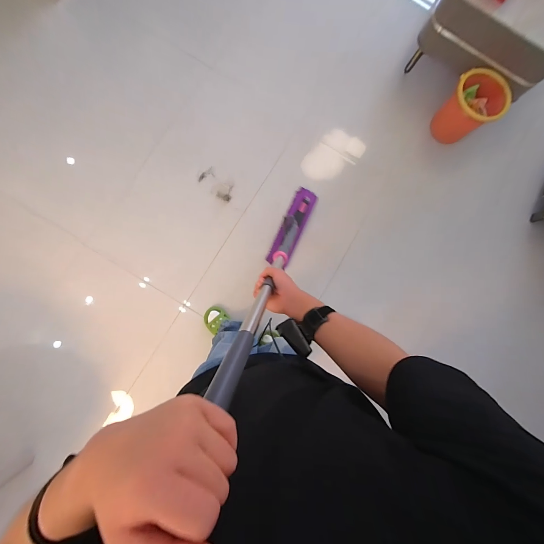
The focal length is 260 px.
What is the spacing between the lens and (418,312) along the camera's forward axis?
1.85 m

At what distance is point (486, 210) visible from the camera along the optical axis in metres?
1.50

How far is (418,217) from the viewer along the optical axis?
1.78 m

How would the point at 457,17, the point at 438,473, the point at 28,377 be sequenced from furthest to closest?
the point at 28,377
the point at 457,17
the point at 438,473

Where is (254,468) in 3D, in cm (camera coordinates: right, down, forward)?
(-2.8, 31.2, 42.0)

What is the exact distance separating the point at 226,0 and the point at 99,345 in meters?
2.94

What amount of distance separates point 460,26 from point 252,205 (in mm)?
1187

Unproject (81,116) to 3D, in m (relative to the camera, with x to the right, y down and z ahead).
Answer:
(-1.450, -1.181, 2.017)

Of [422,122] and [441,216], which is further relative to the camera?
[441,216]

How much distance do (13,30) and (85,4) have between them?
1.793 ft

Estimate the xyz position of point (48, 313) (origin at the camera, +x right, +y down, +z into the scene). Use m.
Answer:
(-1.714, 0.321, 2.029)

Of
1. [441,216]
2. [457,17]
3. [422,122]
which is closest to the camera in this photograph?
[457,17]

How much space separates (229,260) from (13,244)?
147.2 cm

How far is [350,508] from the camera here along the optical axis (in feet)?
1.19

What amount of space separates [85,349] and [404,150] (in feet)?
9.47

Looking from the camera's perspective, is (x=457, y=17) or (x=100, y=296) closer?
(x=457, y=17)

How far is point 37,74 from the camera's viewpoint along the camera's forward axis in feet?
5.96

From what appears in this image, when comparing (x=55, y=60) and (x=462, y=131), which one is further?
(x=55, y=60)

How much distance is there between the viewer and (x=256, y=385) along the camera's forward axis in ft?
1.52

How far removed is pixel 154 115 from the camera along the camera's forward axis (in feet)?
7.36

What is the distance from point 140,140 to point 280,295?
237.4 cm

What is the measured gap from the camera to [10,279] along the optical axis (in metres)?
1.74

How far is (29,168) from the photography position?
1.78 metres
